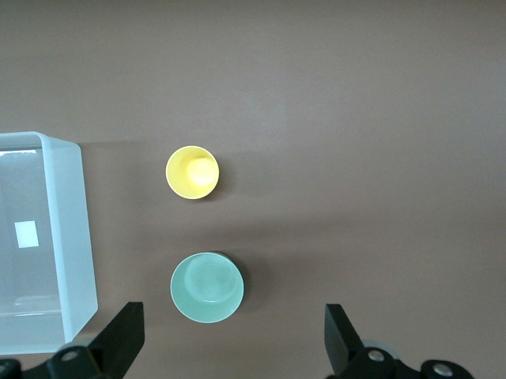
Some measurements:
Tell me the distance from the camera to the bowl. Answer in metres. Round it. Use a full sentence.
The photo places the bowl at a depth of 0.54m.
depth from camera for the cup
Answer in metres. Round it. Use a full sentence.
The cup sits 0.52m from the camera.
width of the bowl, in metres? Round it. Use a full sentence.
The bowl has a width of 0.12m.
